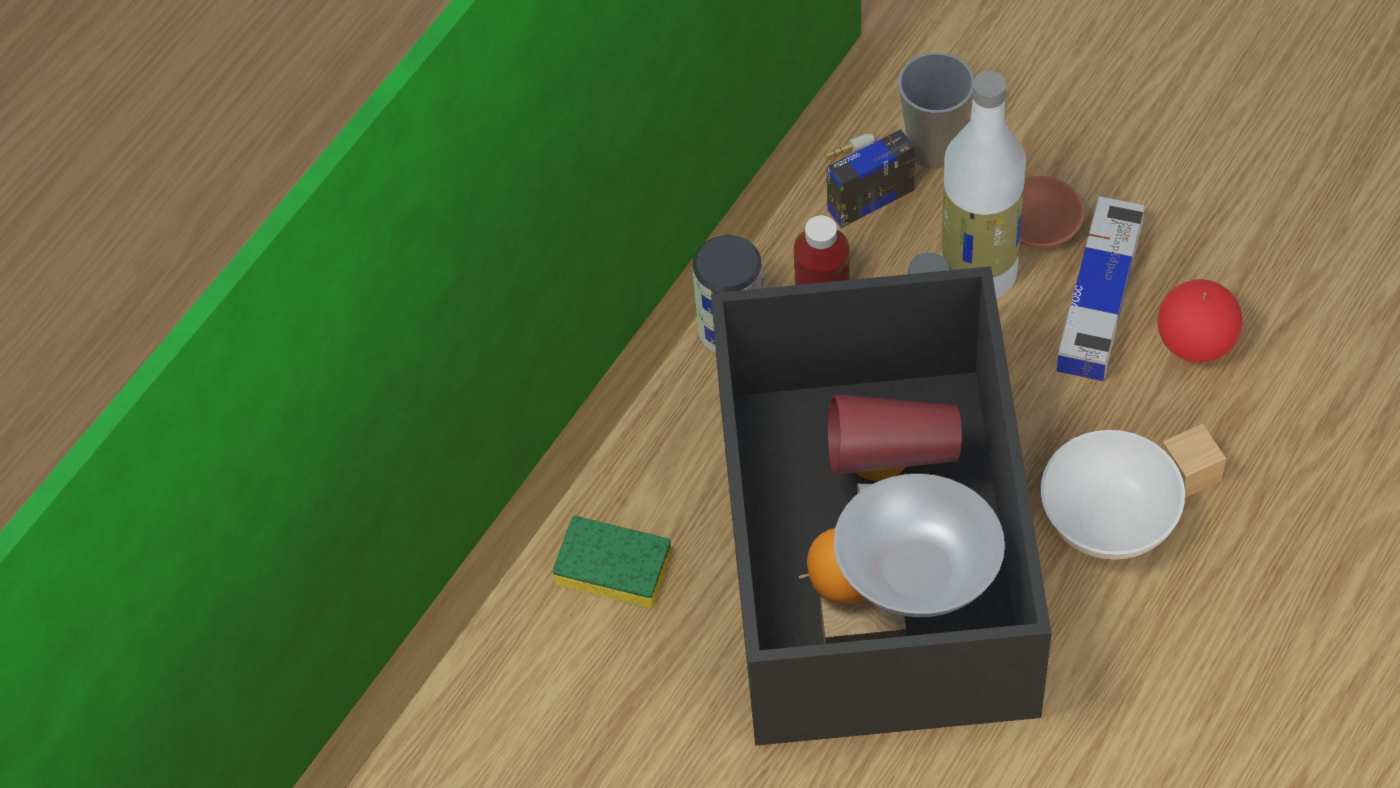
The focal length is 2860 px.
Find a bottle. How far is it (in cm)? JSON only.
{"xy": [821, 253], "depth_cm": 275.0}
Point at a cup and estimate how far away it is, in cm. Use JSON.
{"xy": [934, 103], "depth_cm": 290.5}
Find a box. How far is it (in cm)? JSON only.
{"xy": [870, 178], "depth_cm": 283.3}
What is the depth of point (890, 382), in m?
2.776
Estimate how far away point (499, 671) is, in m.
2.637
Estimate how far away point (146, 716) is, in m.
2.872
